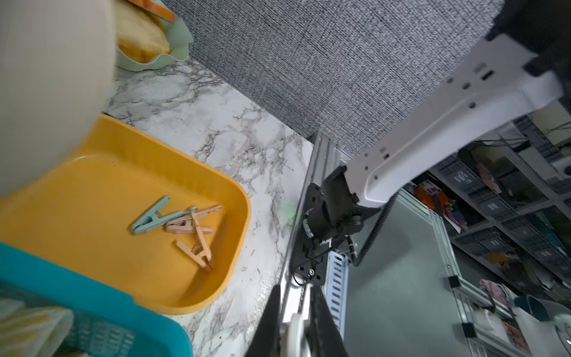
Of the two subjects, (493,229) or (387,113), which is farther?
(493,229)

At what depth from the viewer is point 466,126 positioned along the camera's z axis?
182mm

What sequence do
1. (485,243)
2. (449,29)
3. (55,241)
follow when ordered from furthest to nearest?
(485,243)
(449,29)
(55,241)

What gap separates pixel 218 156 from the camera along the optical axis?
368 millimetres

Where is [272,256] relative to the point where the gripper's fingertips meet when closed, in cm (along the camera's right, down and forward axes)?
(-3.1, 6.4, 23.2)

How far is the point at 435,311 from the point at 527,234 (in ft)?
7.950

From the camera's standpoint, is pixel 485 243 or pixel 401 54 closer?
pixel 401 54

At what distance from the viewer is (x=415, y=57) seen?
446 mm

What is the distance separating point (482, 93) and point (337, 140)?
1.486 feet

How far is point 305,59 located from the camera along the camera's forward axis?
0.488m

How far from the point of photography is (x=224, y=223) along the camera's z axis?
304 mm

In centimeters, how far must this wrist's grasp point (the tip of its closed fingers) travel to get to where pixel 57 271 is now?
15.6

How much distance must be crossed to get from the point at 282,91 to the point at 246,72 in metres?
0.105

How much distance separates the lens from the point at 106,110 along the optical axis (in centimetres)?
30.1

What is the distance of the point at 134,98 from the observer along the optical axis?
33.6 cm

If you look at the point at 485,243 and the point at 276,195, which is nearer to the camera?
the point at 276,195

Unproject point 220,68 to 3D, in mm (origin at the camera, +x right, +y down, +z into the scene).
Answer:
(-192, -286, 538)

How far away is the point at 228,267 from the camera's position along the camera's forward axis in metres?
0.229

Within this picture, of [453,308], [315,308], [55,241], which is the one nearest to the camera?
[315,308]

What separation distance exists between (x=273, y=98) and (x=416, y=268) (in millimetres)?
573

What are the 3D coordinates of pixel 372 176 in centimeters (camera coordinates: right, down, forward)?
(10.2, -0.6, 25.3)

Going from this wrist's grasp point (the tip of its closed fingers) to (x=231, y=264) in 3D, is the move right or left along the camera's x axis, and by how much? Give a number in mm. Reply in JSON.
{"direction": "left", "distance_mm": 69}

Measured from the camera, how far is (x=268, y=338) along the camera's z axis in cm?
6.2

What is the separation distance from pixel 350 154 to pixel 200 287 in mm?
529

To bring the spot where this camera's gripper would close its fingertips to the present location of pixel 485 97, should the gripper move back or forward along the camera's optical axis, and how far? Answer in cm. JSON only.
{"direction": "forward", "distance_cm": 6.8}

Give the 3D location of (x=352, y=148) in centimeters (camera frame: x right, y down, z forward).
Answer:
(19.0, -9.5, 62.0)

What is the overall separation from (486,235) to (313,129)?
8.219 feet
